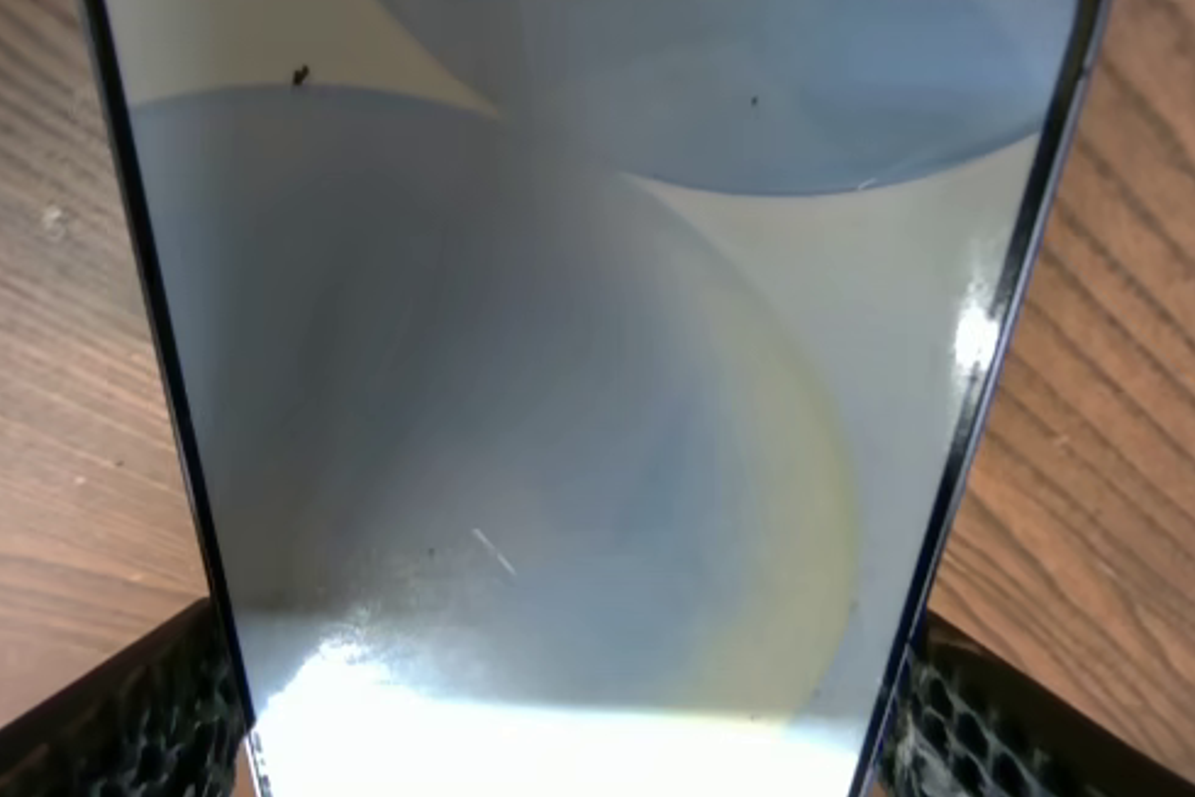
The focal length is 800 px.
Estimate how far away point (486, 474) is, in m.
0.08
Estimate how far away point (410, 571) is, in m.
0.08
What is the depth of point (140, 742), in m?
0.07
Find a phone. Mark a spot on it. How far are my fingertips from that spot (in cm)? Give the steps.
Where the fingertips would meet: at (569, 644), depth ≈ 9.5 cm
Phone: at (588, 184), depth ≈ 6.4 cm
Ahead = object depth - fingertip depth = 6.4 - 9.5 = -3.1 cm
Right of the fingertips ≈ 0.2 cm
Down from the fingertips ≈ -4.8 cm
Straight-line distance = sqrt(ahead^2 + right^2 + down^2) = sqrt((-3.1)^2 + 0.2^2 + (-4.8)^2) = 5.7 cm
